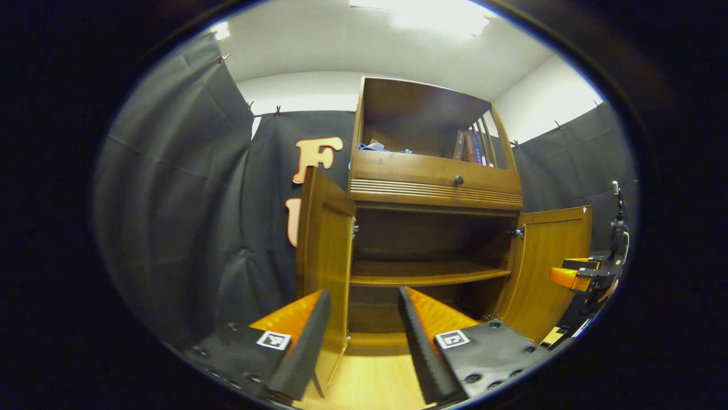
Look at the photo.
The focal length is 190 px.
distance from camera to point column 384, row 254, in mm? Maybe 837 mm.
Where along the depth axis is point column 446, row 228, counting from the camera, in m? It's roughly 0.839 m from the lens.
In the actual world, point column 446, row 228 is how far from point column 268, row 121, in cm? roughly 138.3 cm
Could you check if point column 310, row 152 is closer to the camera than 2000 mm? Yep.
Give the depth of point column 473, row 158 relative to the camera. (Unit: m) About 0.683 m.
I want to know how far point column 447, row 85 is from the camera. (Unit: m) 1.851 m, roughly.
